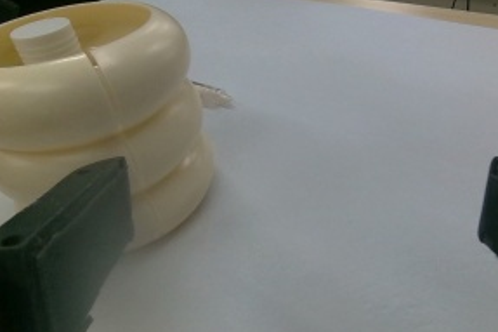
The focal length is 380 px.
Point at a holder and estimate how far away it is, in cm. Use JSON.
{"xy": [77, 101], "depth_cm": 13.2}
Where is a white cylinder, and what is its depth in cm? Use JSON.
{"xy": [45, 37], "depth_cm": 16.8}
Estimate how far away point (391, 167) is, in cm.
22.0
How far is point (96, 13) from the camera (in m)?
0.196
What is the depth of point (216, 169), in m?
0.233
